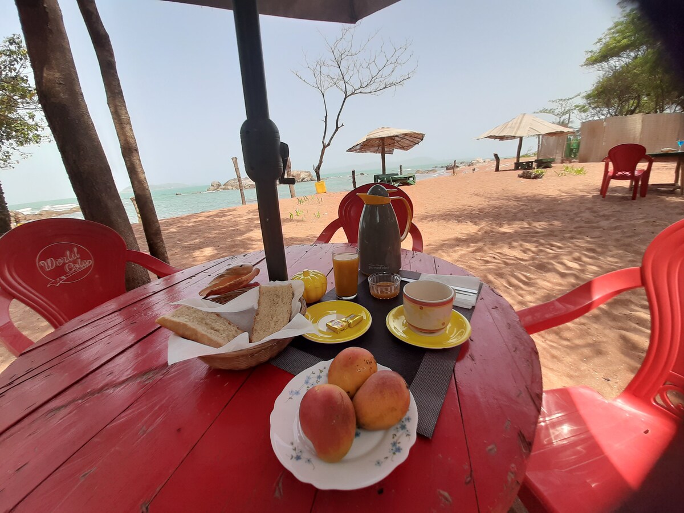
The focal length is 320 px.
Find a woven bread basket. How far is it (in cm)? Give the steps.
Pixel: (249, 352)
Endpoints: (212, 367), (303, 298)
Size in pixels = √((303 - 212)² + (367 - 298)²) = 114 px
True size ≈ 20.7 cm
Depth = focal length · true size / size in pixels = 320 · 20.7 / 114 = 58.1 cm
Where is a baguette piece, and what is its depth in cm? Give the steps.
Pixel: (200, 326)
Endpoints: (159, 317), (243, 332)
Size in pixels = √((243 - 159)² + (332 - 317)²) = 85 px
True size ≈ 16.6 cm
Depth = focal length · true size / size in pixels = 320 · 16.6 / 85 = 62.5 cm
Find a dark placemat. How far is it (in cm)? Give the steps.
Pixel: (386, 353)
Endpoints: (297, 336), (449, 375)
Size in pixels = √((449 - 297)² + (375 - 336)²) = 157 px
True size ≈ 30.2 cm
Depth = focal length · true size / size in pixels = 320 · 30.2 / 157 = 61.6 cm
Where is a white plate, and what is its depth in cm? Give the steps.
Pixel: (358, 457)
Endpoints: (271, 420), (402, 461)
Size in pixels = √((402 - 271)² + (461 - 420)²) = 137 px
True size ≈ 18.3 cm
Depth = focal length · true size / size in pixels = 320 · 18.3 / 137 = 42.7 cm
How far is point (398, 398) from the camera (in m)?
0.448
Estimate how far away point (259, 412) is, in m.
0.517
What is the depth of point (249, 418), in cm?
50.9
